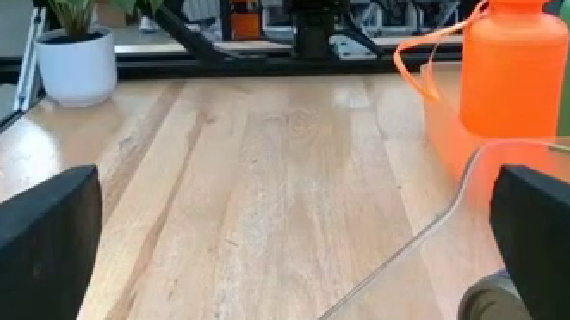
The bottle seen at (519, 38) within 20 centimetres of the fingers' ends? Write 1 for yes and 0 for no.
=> 0
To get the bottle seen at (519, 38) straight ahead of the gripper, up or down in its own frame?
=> down
